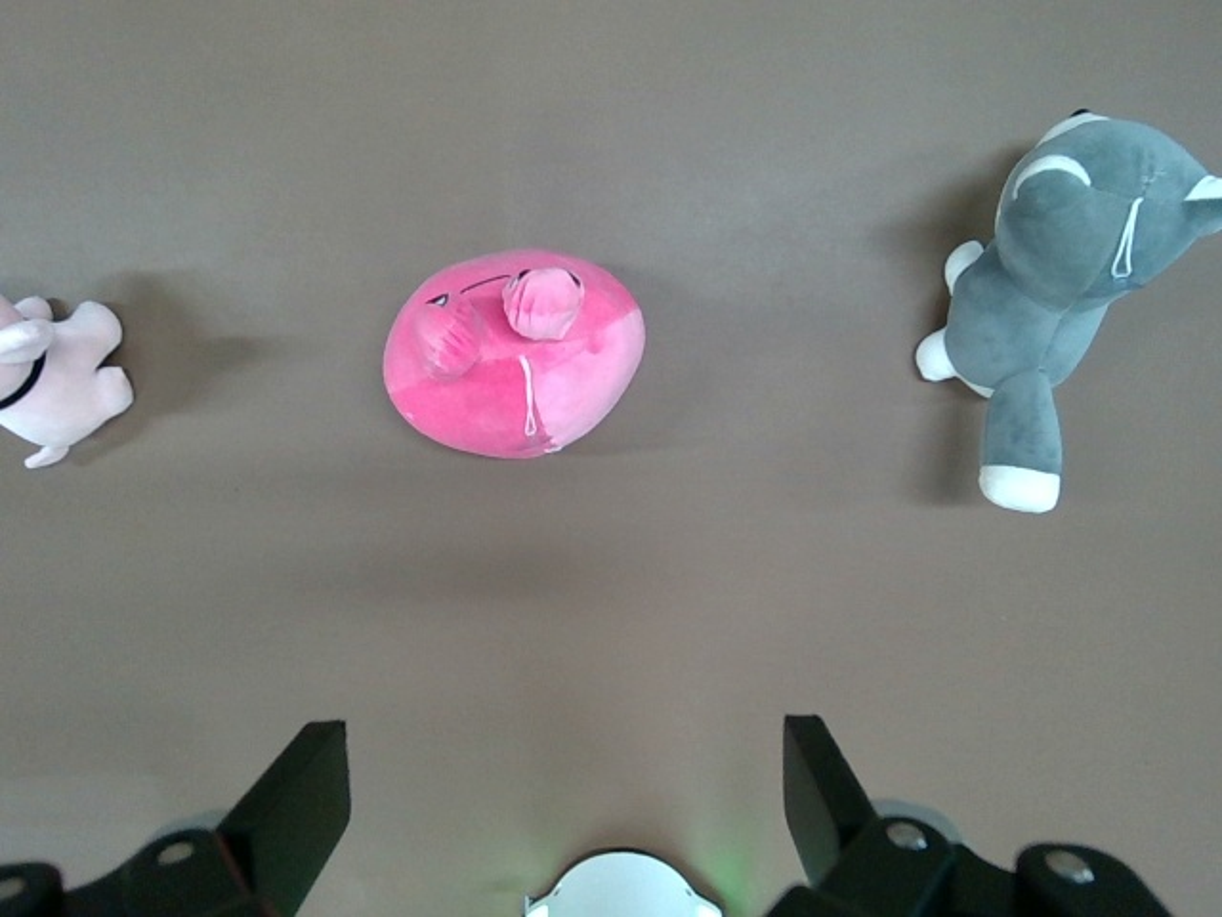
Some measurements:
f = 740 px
| the pink toy at (516, 348) width (real) | 18cm |
| the pink toy at (516, 348) z-depth | 47cm |
